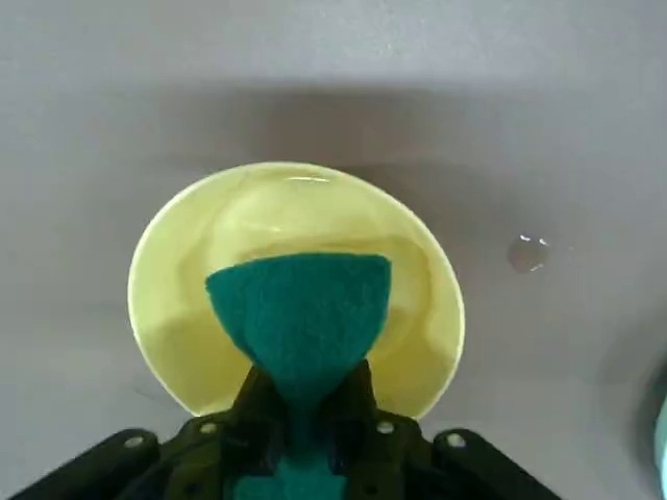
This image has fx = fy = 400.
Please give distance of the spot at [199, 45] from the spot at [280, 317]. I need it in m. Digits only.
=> 0.109
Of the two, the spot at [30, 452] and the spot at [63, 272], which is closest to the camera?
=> spot at [63, 272]
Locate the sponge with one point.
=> [300, 311]
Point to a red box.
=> Red box not found
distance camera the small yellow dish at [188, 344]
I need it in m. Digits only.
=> 0.166
